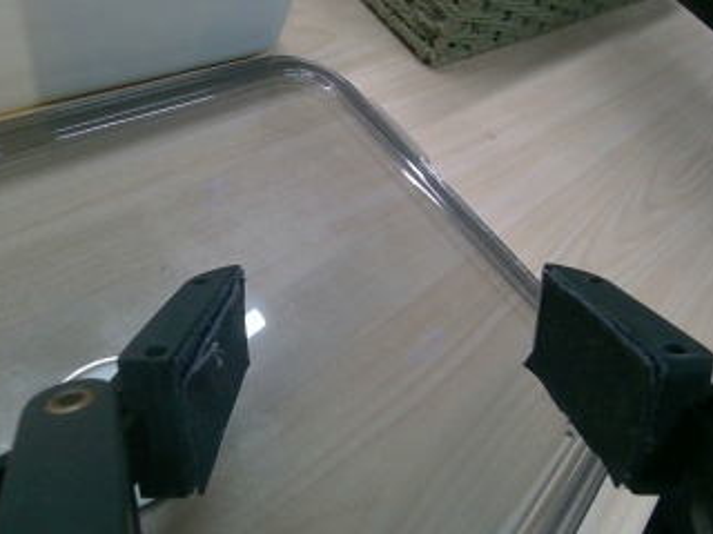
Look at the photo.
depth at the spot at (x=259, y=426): 13.3 centimetres
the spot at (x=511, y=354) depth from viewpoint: 17.8 centimetres
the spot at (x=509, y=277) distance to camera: 19.8 centimetres
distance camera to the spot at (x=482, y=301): 18.6 centimetres
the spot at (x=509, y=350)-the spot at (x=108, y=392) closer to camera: the spot at (x=108, y=392)
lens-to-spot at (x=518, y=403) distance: 16.8 centimetres
